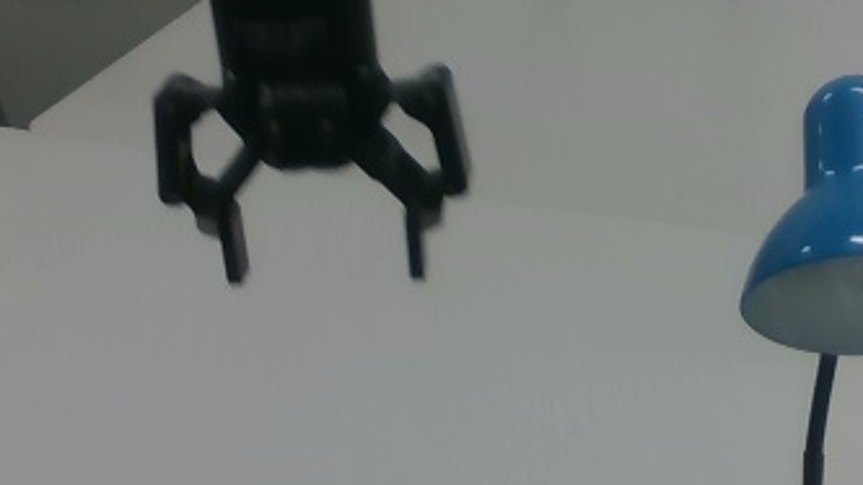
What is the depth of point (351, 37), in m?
0.718
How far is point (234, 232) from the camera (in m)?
0.786
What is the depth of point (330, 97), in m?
0.743
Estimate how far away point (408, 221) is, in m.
0.769
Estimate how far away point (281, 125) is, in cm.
74.2
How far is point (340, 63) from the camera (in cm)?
71.8
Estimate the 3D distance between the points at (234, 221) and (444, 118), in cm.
12.5
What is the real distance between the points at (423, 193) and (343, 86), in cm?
6.4
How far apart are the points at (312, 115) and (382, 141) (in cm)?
4.3
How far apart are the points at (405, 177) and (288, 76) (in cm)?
8.0
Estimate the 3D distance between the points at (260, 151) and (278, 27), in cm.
7.3
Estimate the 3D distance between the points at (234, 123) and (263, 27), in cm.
6.5
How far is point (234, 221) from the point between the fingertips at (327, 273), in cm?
5.3
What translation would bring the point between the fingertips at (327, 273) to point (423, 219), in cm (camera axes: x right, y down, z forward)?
5.0, -2.7, -2.5
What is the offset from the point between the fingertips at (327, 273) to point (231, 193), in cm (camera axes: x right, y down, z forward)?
-4.3, -3.9, -2.9
